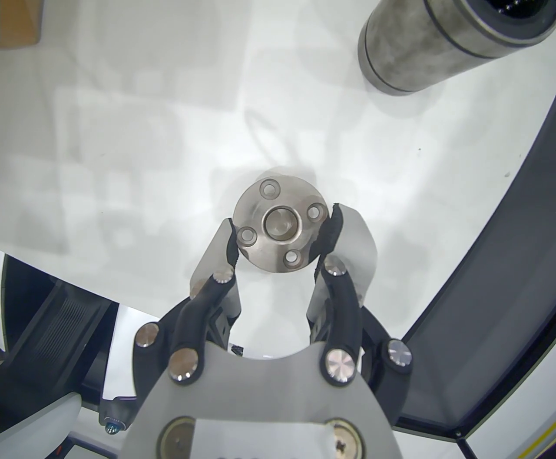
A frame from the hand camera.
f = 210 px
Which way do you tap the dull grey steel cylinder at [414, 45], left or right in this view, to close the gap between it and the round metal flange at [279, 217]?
Left
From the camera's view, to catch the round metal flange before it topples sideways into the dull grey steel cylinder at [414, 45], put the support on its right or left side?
Right
